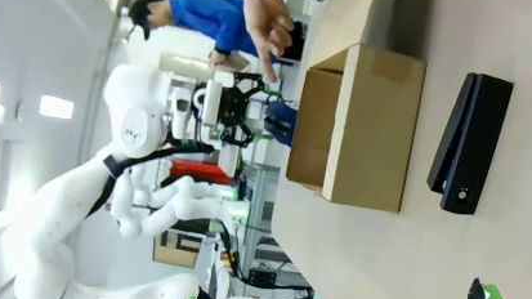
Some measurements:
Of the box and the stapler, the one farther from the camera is the box.
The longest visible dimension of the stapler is 0.122 meters.
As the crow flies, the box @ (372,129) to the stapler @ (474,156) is 0.156 meters.
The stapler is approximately 0.048 meters in width.
